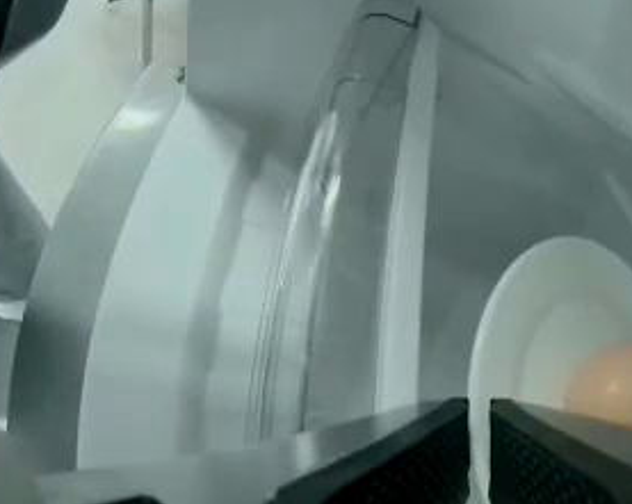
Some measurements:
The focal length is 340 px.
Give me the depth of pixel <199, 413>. 0.216 m
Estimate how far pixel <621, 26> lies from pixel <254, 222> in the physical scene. 0.269 m
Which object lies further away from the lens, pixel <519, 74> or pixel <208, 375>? pixel <208, 375>
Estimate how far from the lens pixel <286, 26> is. 0.199 m
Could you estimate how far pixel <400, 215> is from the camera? 0.125 m
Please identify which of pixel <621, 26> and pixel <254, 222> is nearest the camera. pixel <621, 26>
